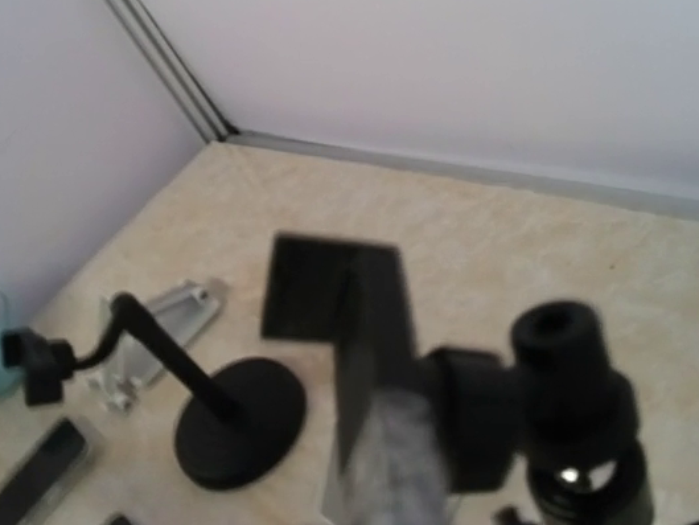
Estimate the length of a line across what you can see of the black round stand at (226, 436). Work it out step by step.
True size ~ 11.0 cm
Edge pixels: (188, 475), (291, 372)
Apparent size = sqrt((291 - 188)**2 + (475 - 372)**2) = 146 px
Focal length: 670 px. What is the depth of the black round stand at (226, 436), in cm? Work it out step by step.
Distance = focal length * true size / apparent size = 670 * 11.0 / 146 = 50.5 cm
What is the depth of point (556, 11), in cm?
44.5
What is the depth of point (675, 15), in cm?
38.2
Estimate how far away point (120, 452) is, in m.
0.550
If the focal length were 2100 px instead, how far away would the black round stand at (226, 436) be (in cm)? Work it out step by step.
Distance = focal length * true size / apparent size = 2100 * 11.0 / 146 = 158.2 cm
